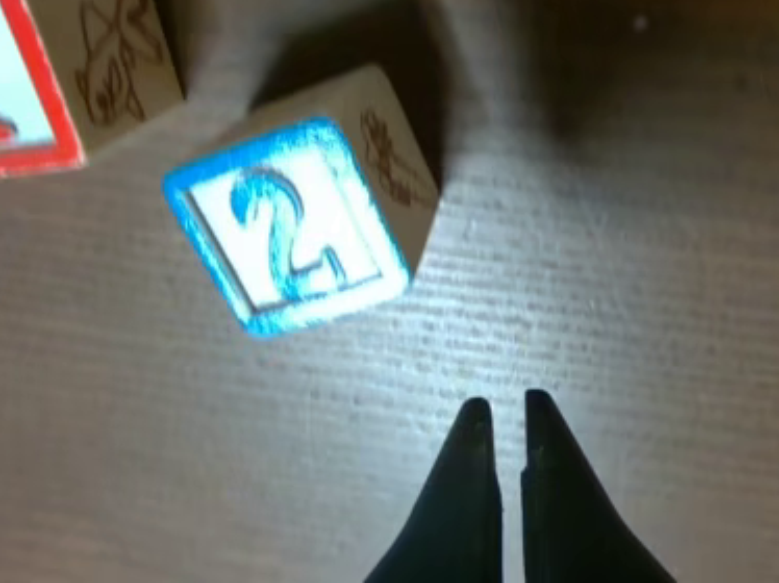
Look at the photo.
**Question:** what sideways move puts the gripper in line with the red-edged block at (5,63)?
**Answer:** Left: 6.6 centimeters

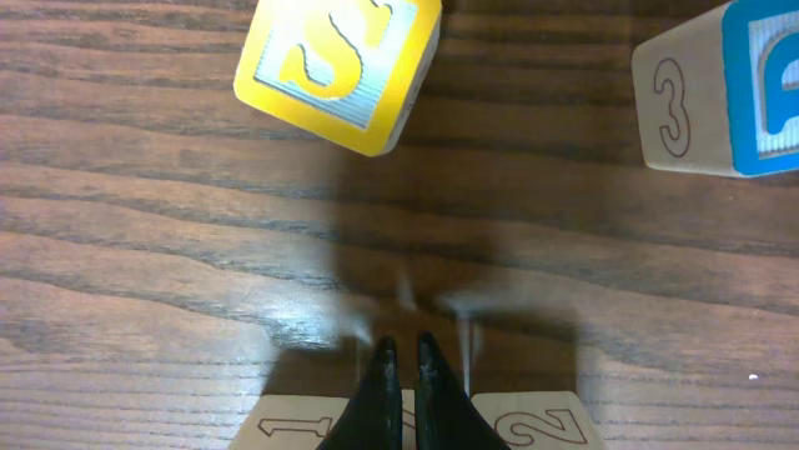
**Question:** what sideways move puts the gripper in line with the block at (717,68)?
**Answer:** Right: 5.5 centimeters

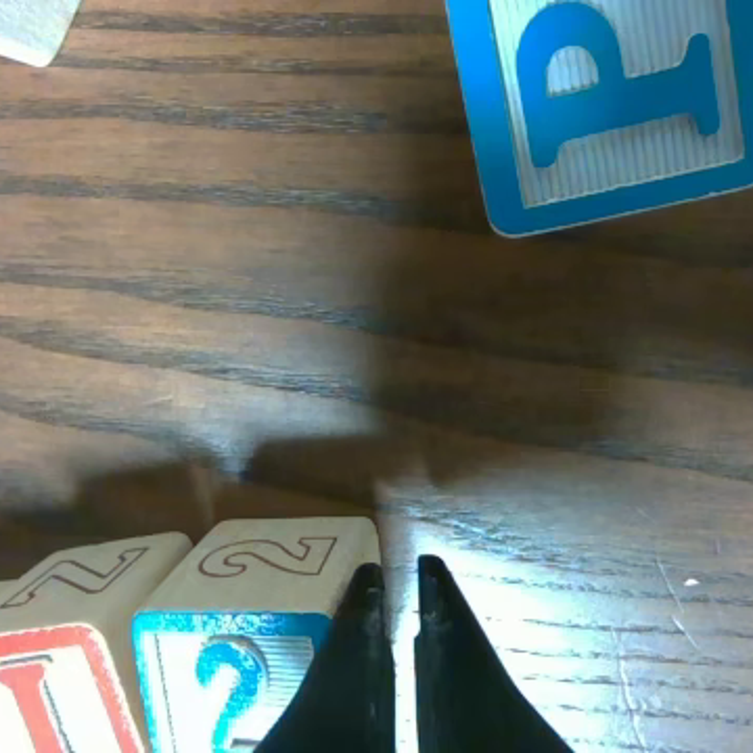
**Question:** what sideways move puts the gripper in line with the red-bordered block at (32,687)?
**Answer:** Left: 5.0 centimeters

